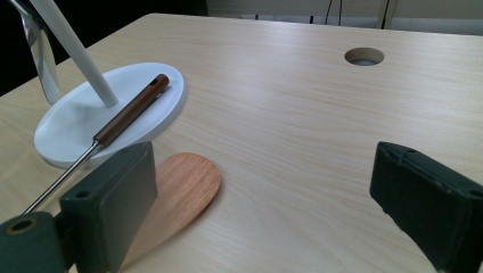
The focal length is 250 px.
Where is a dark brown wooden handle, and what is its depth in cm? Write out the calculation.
Location: (155, 89)
Edge pixels: (98, 142), (167, 77)
Span in the image = sqrt((167 - 98)^2 + (142 - 77)^2) = 95 px
Actual span: about 12.1 cm
Depth = focal length * actual span / span in the image = 250 * 12.1 / 95 = 31.8 cm
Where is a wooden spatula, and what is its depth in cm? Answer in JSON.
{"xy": [188, 176], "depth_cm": 23.5}
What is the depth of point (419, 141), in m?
0.226
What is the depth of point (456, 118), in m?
0.235
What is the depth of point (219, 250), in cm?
19.0
